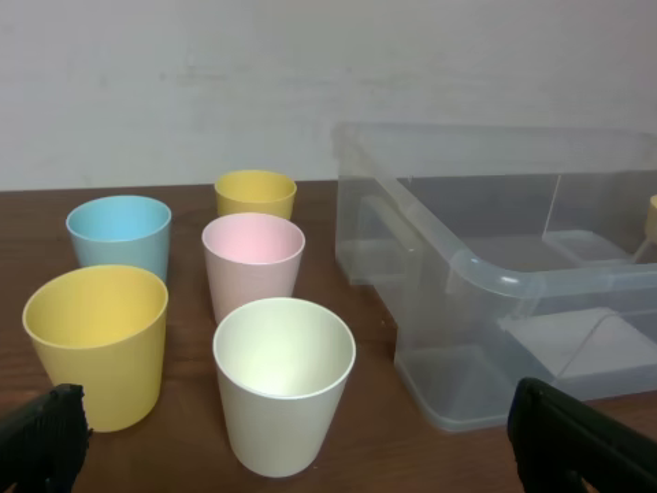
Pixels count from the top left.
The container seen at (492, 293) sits 0.234 meters from the camera.
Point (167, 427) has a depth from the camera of 0.281 meters.
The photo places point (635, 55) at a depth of 0.700 meters.
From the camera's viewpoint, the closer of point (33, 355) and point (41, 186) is point (33, 355).
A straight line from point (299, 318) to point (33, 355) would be 0.215 meters long.
